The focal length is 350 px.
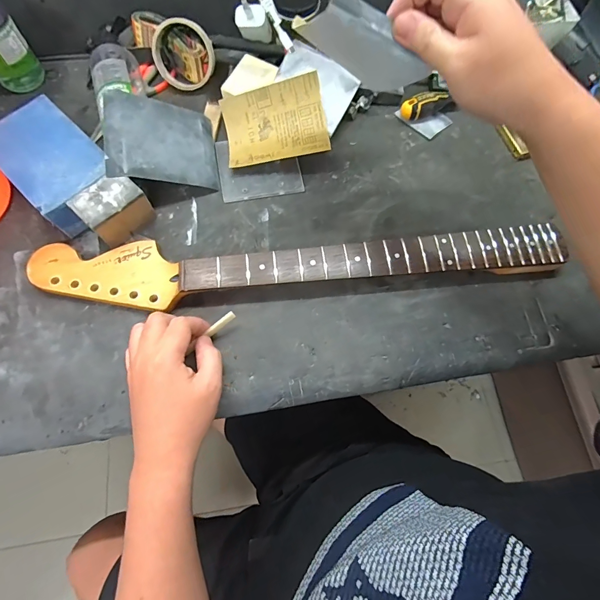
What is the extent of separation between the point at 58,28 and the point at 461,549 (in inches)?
30.59

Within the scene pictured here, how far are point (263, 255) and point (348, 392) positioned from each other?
7.45 inches

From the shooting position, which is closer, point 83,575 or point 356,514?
point 356,514

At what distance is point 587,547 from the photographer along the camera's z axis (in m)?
0.195

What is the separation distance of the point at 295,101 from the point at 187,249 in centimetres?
25.3

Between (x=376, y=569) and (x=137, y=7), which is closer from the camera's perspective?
(x=376, y=569)

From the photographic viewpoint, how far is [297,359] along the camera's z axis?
401 mm

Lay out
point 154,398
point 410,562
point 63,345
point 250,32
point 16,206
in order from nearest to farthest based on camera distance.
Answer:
point 410,562
point 154,398
point 63,345
point 16,206
point 250,32

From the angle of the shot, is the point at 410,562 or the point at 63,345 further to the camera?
the point at 63,345

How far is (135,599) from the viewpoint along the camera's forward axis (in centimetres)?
28.7

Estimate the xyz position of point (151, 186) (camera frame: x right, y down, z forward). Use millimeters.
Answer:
(-205, -157, 476)

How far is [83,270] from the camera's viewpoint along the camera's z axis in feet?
1.356

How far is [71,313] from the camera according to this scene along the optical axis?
0.411m

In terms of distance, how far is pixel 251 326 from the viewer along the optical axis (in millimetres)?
409

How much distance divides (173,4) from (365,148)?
34.8 cm

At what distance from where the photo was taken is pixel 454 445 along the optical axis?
1094 mm

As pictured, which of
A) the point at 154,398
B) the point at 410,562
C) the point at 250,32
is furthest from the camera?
the point at 250,32

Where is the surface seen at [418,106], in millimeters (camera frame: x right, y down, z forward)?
(172, -281, 502)

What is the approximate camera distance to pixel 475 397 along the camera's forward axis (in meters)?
1.128

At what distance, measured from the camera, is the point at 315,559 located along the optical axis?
33.0 cm

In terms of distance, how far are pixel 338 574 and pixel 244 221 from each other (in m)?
0.391

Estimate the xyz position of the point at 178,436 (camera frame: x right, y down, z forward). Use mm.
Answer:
(-111, 125, 315)

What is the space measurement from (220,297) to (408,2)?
334 mm
